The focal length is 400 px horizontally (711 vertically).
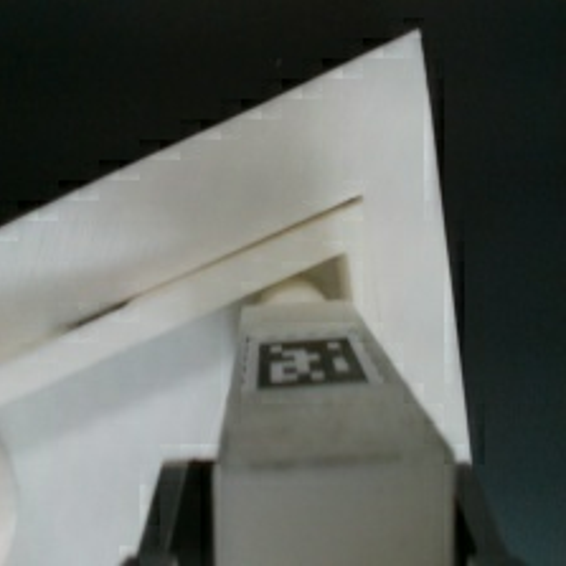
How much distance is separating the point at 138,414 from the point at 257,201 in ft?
0.222

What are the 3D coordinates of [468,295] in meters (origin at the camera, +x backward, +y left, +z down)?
(-0.138, -0.064, 0.002)

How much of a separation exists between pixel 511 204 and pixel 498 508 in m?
0.061

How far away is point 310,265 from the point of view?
4.38 inches

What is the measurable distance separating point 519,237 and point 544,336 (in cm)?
2.2

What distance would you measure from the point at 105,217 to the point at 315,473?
0.081 m

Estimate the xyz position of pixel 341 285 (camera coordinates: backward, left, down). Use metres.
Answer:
(-0.115, -0.017, 0.000)

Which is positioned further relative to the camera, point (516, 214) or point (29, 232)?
point (516, 214)

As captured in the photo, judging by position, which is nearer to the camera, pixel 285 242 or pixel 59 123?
pixel 285 242

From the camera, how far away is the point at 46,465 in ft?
0.481

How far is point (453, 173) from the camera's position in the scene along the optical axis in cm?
13.4

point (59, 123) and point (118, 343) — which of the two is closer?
point (118, 343)

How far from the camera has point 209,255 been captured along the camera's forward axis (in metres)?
0.112

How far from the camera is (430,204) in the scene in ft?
0.355

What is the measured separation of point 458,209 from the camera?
5.33 inches

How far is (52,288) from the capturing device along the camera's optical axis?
11.5 centimetres

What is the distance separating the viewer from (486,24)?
13.0cm

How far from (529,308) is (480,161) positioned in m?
0.033

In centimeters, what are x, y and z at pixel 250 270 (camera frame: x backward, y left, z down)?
(-11.2, 0.9, -0.2)

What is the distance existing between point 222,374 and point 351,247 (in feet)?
0.184

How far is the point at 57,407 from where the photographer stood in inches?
5.69
